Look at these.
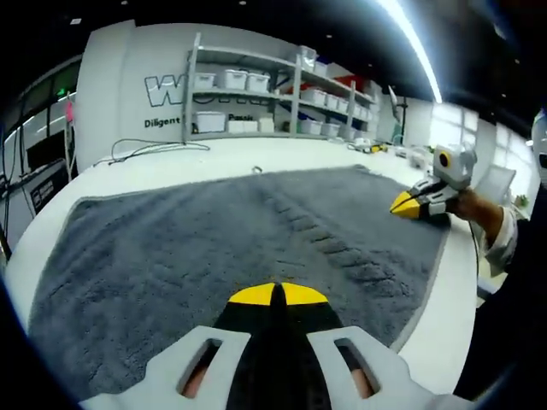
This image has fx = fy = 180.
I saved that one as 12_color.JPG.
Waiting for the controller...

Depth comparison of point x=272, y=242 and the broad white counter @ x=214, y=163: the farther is the broad white counter @ x=214, y=163.
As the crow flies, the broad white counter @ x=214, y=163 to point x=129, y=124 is 2418 mm.
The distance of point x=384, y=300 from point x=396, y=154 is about 1552 mm.
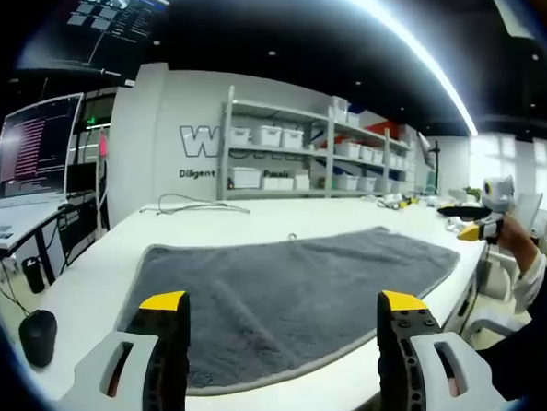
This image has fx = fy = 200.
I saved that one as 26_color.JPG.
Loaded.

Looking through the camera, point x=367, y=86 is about 2805 mm away.
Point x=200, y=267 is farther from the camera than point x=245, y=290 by 59 mm.
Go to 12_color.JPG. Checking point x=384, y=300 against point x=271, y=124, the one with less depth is point x=384, y=300.
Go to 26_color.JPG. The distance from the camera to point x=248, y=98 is 2790 mm.
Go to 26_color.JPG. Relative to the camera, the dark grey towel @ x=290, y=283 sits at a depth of 300 mm.
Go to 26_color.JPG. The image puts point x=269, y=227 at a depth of 639 mm.
